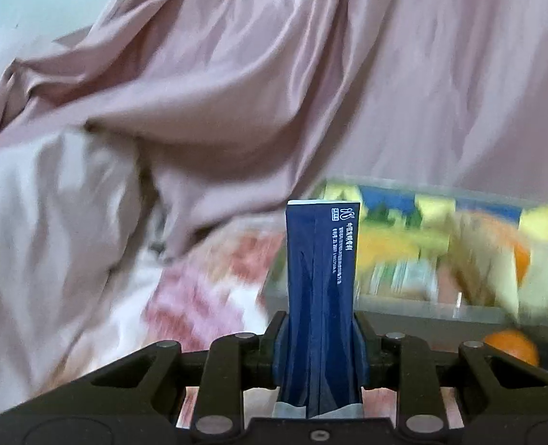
1. From the camera, how far is the spot at (132, 227)?
Somewhere near 385 millimetres.
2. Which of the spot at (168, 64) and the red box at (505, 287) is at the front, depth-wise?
I can't find the red box in this picture.
3. Where in the image do you see the grey tray, and how far from the camera (in millimetres)?
(411, 311), 207 millimetres
